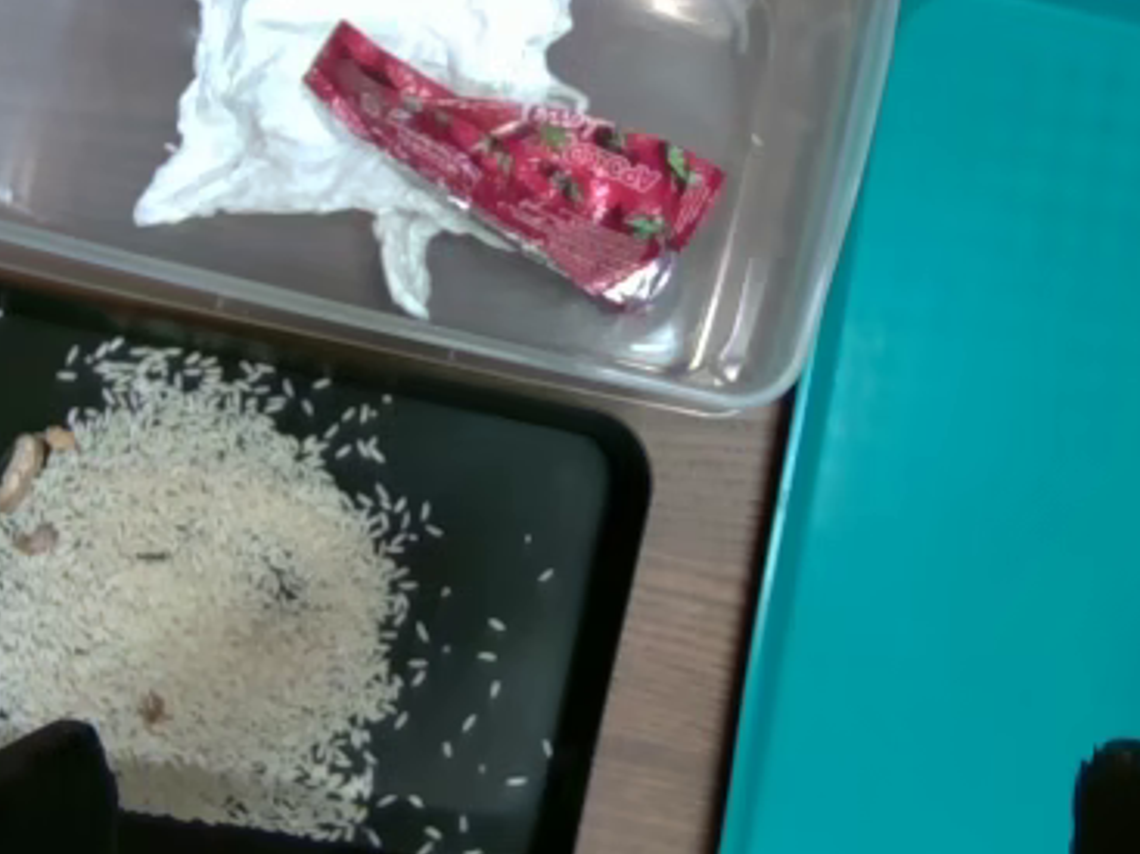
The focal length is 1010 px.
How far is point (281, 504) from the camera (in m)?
0.366
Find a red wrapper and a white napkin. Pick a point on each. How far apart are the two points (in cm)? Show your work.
Red wrapper: at (520, 163), depth: about 33.5 cm
White napkin: at (333, 17), depth: about 33.1 cm
Gap in the image plane: about 7.8 cm
Depth gap = 33.5 - 33.1 = 0.4 cm
Total distance = sqrt(gap in the image plane^2 + depth gap^2) = sqrt(7.8^2 + 0.4^2) = 7.8 cm
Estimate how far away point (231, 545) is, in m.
0.364
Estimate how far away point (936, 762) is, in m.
0.391
